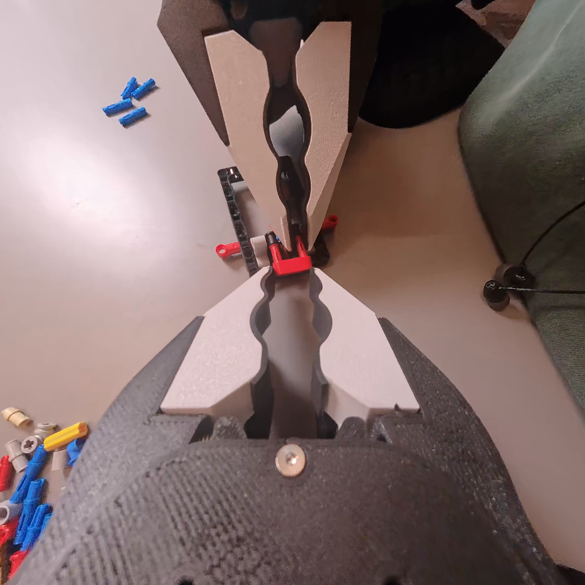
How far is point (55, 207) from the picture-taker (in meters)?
0.175

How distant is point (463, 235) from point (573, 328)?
86mm

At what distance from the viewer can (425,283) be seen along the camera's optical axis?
6.82 inches

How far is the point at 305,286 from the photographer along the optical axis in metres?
0.167

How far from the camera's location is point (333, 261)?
17.5cm

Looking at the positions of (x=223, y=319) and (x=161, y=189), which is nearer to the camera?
(x=223, y=319)

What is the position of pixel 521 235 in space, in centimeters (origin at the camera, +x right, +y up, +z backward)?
(16.0, 4.0, -17.2)

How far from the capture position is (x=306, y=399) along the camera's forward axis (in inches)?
5.67

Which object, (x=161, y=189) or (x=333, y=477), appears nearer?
(x=333, y=477)

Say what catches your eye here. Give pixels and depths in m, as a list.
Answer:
- small red connector (291, 264): 0.145 m

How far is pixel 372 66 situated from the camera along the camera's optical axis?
0.370 ft

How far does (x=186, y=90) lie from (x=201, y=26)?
0.490ft

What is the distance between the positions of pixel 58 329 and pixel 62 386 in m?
0.034

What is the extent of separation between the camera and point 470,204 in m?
0.199

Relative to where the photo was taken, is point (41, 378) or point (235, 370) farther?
point (41, 378)

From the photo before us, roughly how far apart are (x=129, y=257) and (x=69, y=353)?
0.067 metres

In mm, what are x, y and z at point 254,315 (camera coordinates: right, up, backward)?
(-15, -9, -96)

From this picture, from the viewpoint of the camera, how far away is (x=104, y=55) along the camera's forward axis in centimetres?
22.9
